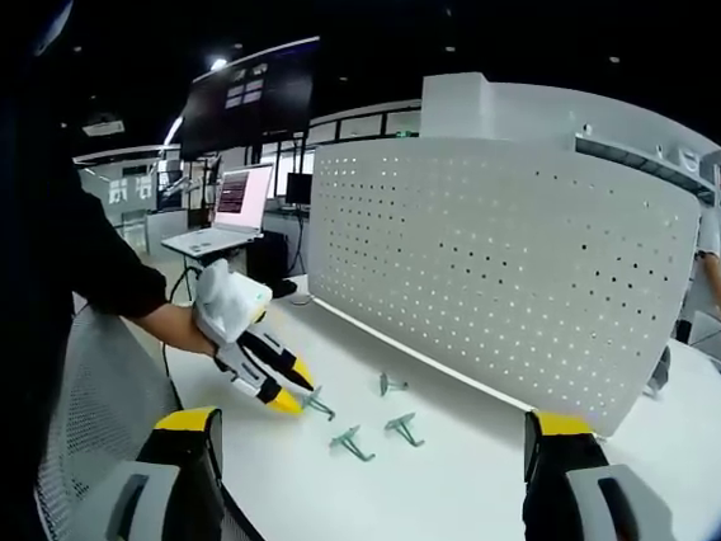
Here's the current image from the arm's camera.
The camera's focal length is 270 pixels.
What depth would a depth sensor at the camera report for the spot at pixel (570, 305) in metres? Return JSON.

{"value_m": 0.265}

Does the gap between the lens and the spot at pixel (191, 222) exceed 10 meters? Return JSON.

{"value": false}

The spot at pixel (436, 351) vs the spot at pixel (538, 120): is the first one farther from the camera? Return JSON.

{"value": false}

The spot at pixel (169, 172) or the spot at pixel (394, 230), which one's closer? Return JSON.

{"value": "spot at pixel (394, 230)"}

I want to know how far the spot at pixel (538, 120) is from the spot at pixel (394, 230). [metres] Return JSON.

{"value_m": 2.707}

